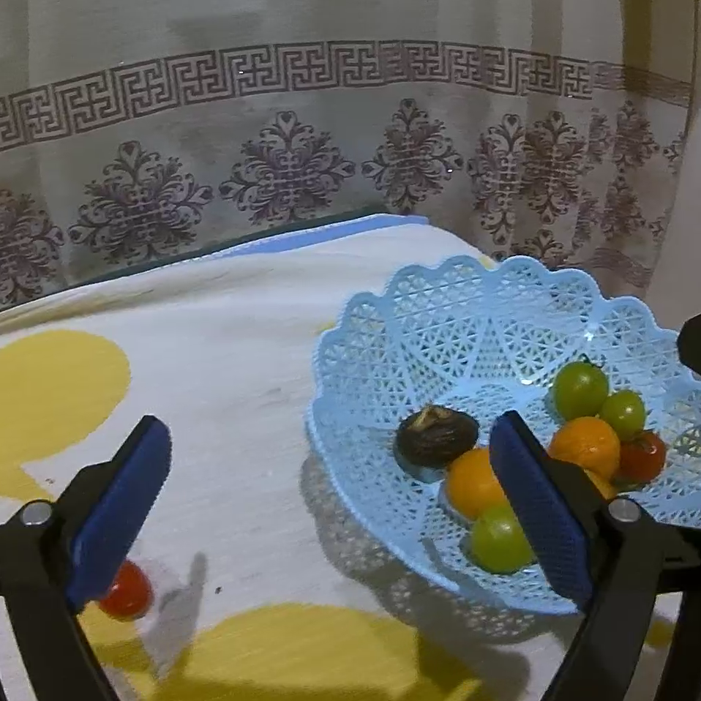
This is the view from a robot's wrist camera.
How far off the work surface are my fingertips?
9.1 cm
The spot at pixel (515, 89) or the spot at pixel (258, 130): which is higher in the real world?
The spot at pixel (515, 89)
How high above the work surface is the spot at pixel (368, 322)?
4.0 cm
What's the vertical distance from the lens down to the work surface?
19.6 cm
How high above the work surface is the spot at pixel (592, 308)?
3.1 cm
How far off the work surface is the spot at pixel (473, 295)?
2.8 cm
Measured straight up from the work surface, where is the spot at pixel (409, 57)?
13.7 cm
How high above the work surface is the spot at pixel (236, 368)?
0.0 cm
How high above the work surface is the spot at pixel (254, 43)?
16.8 cm
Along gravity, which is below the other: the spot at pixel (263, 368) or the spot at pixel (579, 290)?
The spot at pixel (263, 368)
